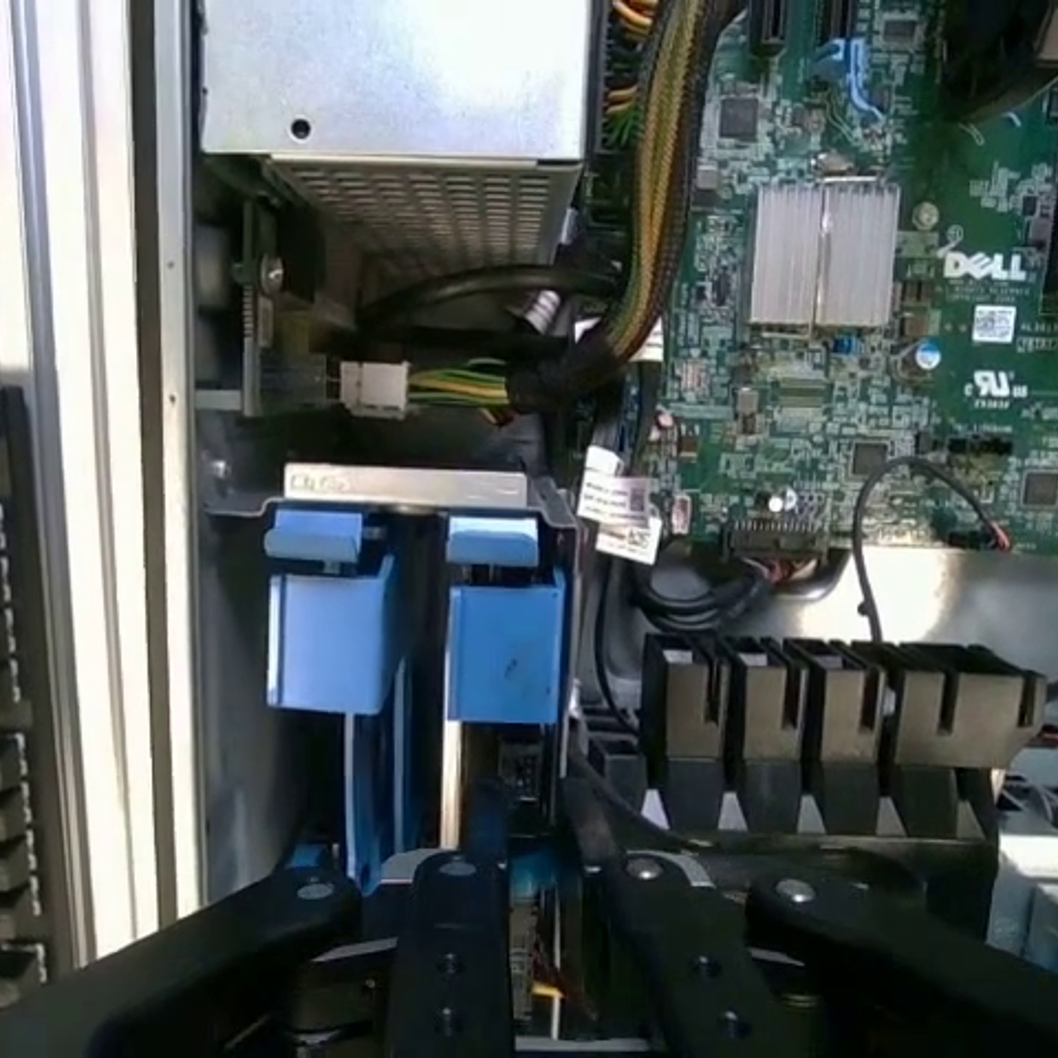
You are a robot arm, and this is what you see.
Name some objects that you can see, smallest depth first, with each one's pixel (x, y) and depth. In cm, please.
- silver heat sink: [439, 135], 14.0 cm
- bundled cable: [668, 100], 19.8 cm
- bundled cable: [433, 292], 21.1 cm
- bundled cable: [479, 382], 22.1 cm
- bundled cable: [627, 69], 24.7 cm
- silver heat sink: [821, 254], 27.3 cm
- bundled cable: [935, 472], 28.4 cm
- bundled cable: [719, 605], 28.7 cm

